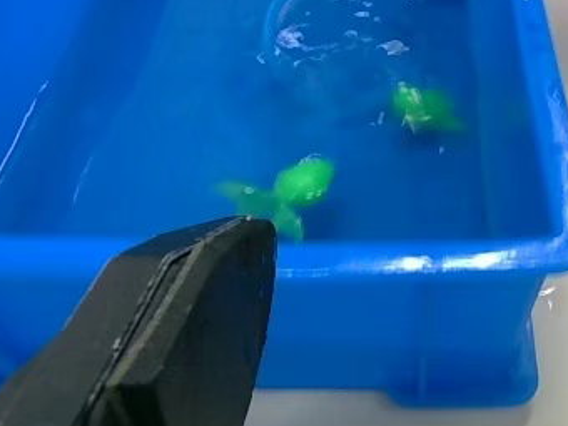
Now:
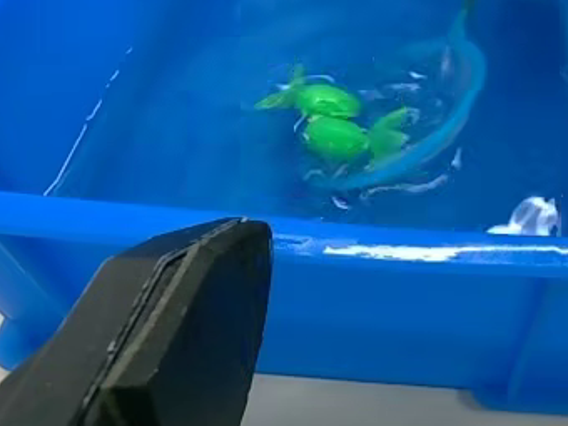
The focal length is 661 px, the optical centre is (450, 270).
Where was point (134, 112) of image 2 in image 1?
[52, 150]
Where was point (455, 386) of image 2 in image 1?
[370, 390]
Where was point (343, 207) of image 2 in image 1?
hidden
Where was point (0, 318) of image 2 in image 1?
out of view
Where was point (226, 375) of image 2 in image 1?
on the gripper
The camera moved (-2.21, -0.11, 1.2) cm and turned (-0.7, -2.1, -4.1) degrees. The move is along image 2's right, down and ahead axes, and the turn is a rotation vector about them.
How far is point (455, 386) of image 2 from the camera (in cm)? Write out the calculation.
Match in image 1: (370, 390)
Lens distortion: small
Without the rotation = (370, 390) rotated by (0.7, 2.1, 4.1) degrees = (387, 376)
Shift in x = 387 - 455 = -68 px
Pixels from centre = 387 - 450 = -63 px
Depth = (focal length · move right - pixels from centre · move ahead) / shift = (661 · (-2.21) - (-63) · 1.2) / (-68) = (-1460.81 - (-75.6)) / (-68) = -1385.21 / (-68) = 20.4 cm
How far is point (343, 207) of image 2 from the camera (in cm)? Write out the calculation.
Match in image 1: hidden, so can't triangulate
Estimated depth ≈ 22.2 cm
